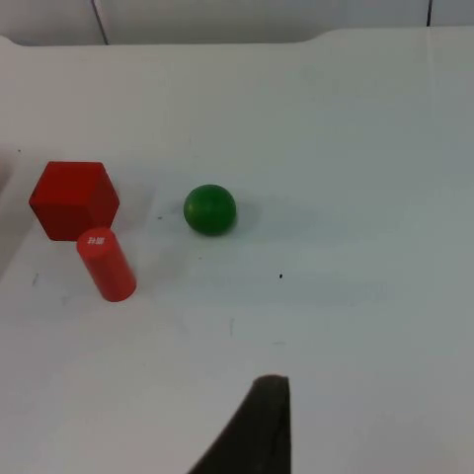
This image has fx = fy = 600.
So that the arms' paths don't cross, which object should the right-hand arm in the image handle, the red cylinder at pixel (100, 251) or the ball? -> the ball
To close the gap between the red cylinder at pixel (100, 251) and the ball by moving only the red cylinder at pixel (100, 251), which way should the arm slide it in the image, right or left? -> right
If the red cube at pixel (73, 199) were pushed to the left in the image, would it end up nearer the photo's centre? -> no
